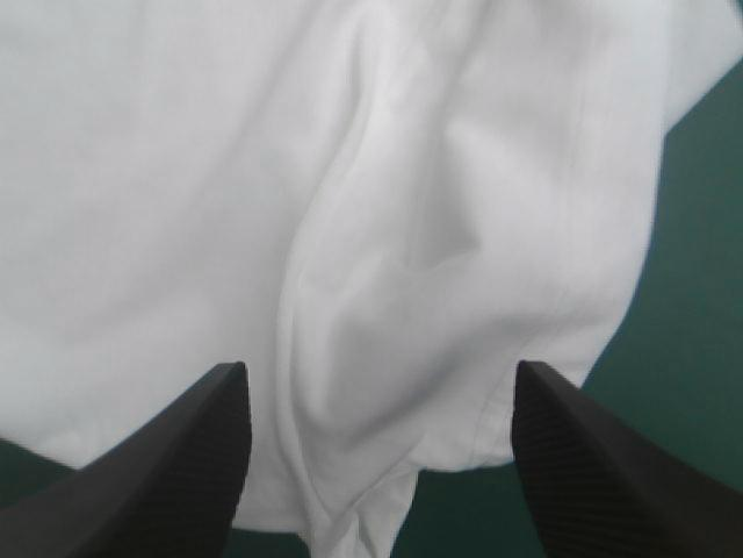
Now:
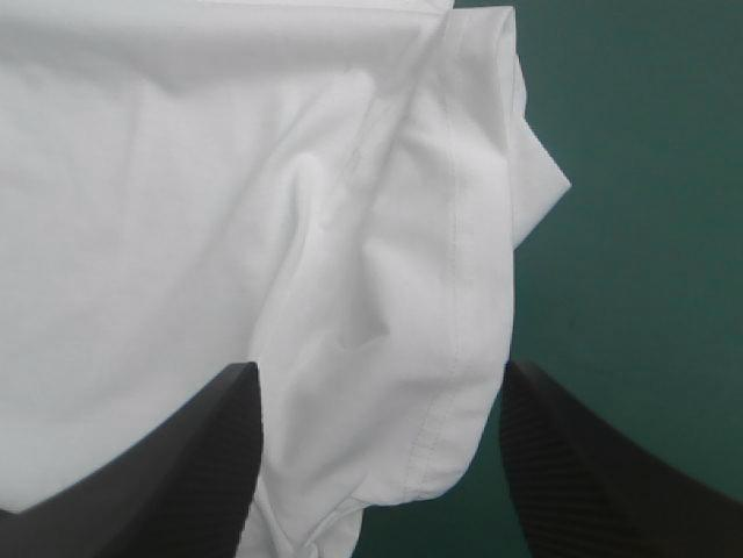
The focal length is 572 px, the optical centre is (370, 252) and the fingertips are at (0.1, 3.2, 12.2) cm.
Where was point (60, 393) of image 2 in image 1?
[63, 310]
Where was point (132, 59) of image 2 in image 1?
out of view
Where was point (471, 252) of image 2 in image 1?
[601, 137]
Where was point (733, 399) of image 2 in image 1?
out of view
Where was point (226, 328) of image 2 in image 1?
[261, 236]
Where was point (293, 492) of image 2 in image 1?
[334, 449]
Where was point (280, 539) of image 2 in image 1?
[314, 508]
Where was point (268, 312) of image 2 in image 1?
[314, 217]
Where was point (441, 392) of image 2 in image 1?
[537, 334]
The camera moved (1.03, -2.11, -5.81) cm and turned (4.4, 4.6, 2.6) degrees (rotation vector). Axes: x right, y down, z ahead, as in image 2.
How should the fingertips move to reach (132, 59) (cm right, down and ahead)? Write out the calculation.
In image 1: out of view, so can't triangulate
Estimated depth ≈ 23.8 cm
Right of the camera ≈ -9.8 cm
Down from the camera ≈ -7.9 cm
Offset = (right, down, depth) − fingertips = (-9.8, -7.9, 23.8) − (0.1, 3.2, 12.2) = (-9.9, -11.1, 11.6) cm
Between the fingers? no
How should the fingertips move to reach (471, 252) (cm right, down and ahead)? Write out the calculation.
In image 1: (601, 137)
Lens distortion: small
Without the rotation = (601, 137) rotated by (-4.4, -4.6, -2.6) degrees = (542, 176)
Disparity in y = 176 − 252 = -76 px
Pixels from centre = 176 − 252 = -76 px
Depth = (focal length × move down − pixels from centre × move ahead) / disparity = (572 × (-2.11) − (-76) × (-5.81)) / (-76) = (-1206.92 − 441.56) / (-76) = -1648.48 / (-76) = 21.7 cm
Right of the camera = (x − centre x) × depth / focal length = (471 − 370) × 21.7 / 572 = 3.8 cm
Down from the camera = (y − centre y) × depth / focal length = (252 − 252) × 21.7 / 572 = 0.0 cm
Offset = (right, down, depth) − fingertips = (3.8, 0.0, 21.7) − (0.1, 3.2, 12.2) = (3.7, -3.2, 9.5) cm
Between the fingers? no
